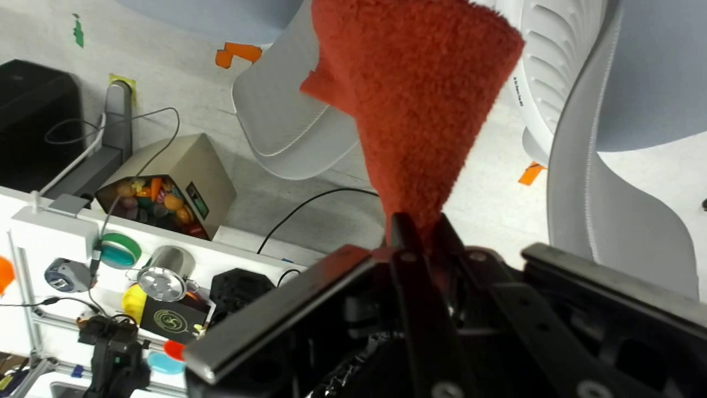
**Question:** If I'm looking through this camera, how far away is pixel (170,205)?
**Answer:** 1.33 metres.

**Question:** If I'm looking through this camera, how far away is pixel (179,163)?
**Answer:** 1.26 metres.

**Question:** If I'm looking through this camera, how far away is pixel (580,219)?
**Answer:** 0.33 metres.

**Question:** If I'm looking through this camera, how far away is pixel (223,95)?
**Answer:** 1.34 metres.

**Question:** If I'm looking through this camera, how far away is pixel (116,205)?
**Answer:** 1.31 metres.

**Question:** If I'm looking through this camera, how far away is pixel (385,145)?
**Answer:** 0.17 metres.

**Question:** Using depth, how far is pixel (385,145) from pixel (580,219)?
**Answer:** 0.23 metres.

